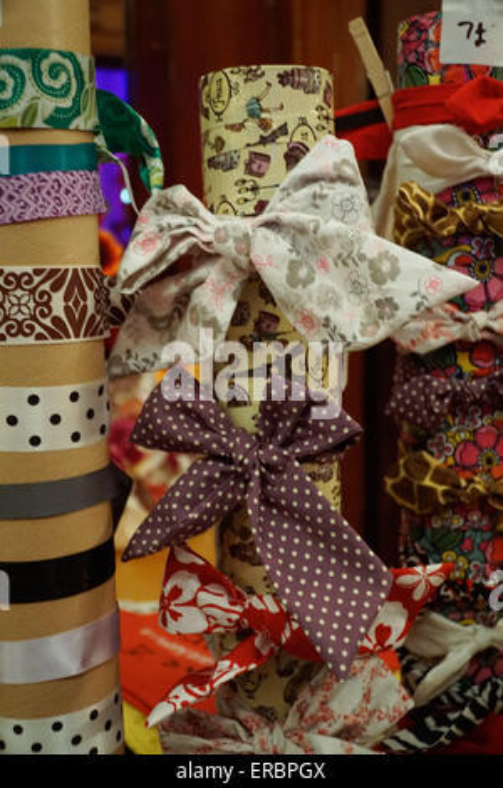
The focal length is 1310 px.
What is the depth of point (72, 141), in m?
0.791
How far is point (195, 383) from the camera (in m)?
0.811
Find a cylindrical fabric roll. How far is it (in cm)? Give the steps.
Pixel: (242, 186)
Edge pixels: (257, 66), (267, 715)
Apparent size = √((267 − 257)² + (715 − 66)²) = 649 px
Real size ≈ 40.5 cm
Depth = focal length × real size ÷ apparent size = 1310 × 40.5 ÷ 649 = 81.7 cm
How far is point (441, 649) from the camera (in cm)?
91.2
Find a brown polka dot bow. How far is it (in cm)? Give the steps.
Pixel: (274, 508)
Edge pixels: (156, 388), (371, 622)
Apparent size = √((371 − 156)² + (622 − 388)²) = 318 px
Real size ≈ 19.2 cm
Depth = focal length × real size ÷ apparent size = 1310 × 19.2 ÷ 318 = 79.1 cm
